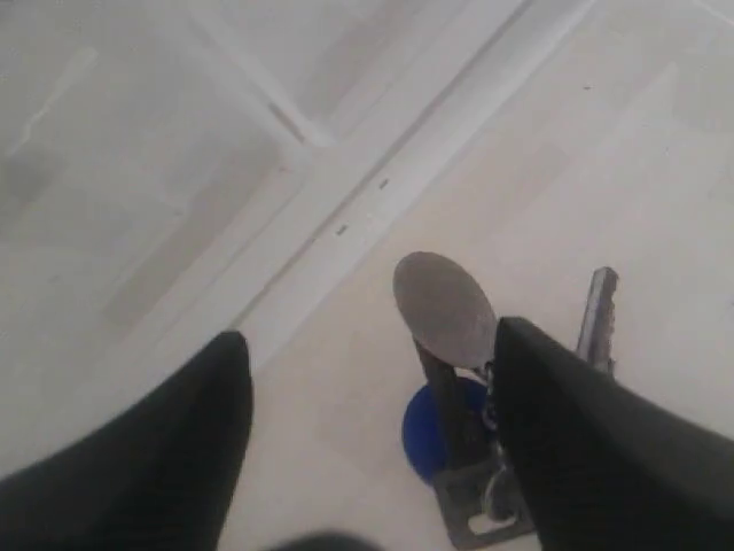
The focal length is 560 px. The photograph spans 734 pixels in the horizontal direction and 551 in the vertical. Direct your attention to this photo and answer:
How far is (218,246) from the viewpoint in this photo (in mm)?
297

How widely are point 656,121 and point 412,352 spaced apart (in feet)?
0.50

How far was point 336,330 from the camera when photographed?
0.890ft

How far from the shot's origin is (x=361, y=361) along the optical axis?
26.5 cm

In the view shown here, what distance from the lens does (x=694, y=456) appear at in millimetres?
69

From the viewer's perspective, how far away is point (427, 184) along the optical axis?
27.6 centimetres

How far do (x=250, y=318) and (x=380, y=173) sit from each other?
98 millimetres

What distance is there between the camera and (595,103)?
0.871ft

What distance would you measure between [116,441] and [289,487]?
0.646ft

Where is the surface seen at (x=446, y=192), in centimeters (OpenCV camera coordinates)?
(4.0, -2.8, 27.3)

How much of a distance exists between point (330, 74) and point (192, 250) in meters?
0.12

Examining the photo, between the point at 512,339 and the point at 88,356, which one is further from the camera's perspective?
the point at 88,356

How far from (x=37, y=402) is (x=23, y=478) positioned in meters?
0.27

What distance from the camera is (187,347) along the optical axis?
28.9 cm

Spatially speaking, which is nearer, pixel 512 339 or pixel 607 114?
pixel 512 339

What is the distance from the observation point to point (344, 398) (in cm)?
26.2

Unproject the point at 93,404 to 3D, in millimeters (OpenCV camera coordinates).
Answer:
(-140, 80, 294)

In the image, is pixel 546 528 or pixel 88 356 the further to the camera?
pixel 88 356

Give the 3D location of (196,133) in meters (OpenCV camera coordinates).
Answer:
(-0.090, -0.062, 0.304)

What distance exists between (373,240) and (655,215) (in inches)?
4.96

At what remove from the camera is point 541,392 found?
3.58 inches
